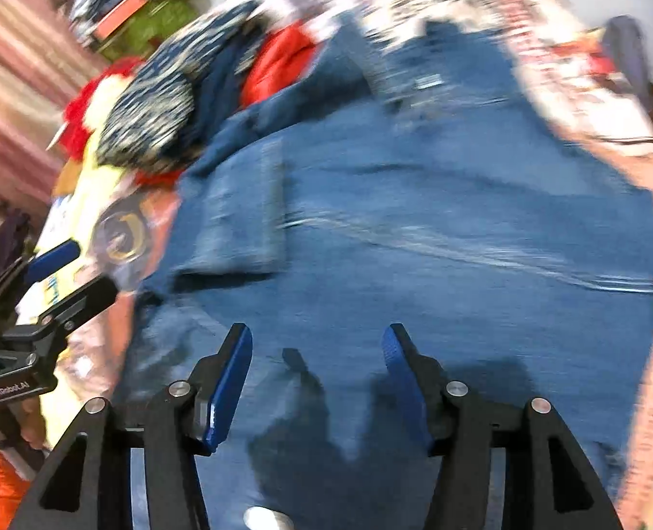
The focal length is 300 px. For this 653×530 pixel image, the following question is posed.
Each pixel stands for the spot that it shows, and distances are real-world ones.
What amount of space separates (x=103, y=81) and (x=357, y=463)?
82.9cm

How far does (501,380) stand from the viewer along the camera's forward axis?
0.138 metres

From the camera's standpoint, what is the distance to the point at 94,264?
0.305 m

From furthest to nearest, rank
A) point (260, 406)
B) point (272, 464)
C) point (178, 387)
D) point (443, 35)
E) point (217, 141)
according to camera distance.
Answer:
point (217, 141), point (443, 35), point (260, 406), point (272, 464), point (178, 387)

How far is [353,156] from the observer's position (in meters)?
0.197

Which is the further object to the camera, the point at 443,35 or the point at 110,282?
the point at 443,35

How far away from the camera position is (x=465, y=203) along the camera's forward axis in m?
0.180

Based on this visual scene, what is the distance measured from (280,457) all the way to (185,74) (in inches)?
13.57

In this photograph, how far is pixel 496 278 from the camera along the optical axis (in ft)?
0.518

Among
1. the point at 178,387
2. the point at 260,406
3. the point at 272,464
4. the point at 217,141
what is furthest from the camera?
the point at 217,141

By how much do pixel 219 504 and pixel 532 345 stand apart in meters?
0.198

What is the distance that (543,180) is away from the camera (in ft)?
0.589

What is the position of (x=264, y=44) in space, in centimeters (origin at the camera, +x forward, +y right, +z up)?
(30.0, -7.8, 28.4)

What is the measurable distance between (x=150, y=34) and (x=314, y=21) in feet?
4.055

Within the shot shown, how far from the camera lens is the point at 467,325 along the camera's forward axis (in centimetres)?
15.3

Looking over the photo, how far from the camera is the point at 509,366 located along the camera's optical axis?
140 millimetres

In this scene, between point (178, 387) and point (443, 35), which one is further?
point (443, 35)

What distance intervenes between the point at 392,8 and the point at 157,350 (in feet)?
1.796

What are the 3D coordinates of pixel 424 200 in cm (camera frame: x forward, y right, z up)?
(17.6, 6.2, 4.0)

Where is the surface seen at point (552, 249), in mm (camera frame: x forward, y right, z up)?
(163, 158, 9)

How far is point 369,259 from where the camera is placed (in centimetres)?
16.6

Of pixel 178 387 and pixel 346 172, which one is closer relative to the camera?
pixel 178 387

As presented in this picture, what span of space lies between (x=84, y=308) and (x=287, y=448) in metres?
0.128
